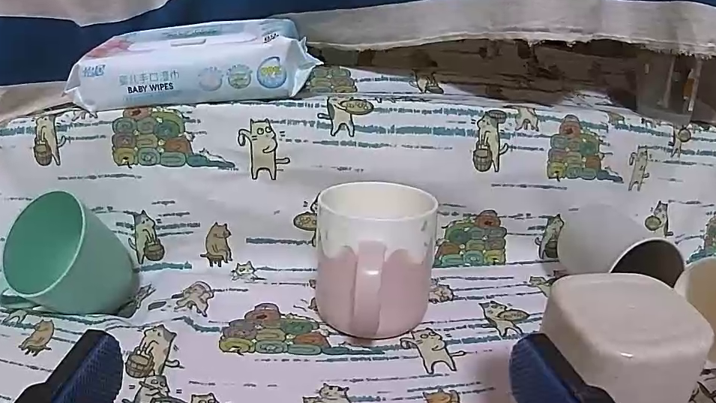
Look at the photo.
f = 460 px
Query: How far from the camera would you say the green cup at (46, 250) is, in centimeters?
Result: 33.9 cm.
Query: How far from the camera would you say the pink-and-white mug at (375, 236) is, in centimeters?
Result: 27.8 cm.
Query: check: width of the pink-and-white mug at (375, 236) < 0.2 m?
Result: Yep.
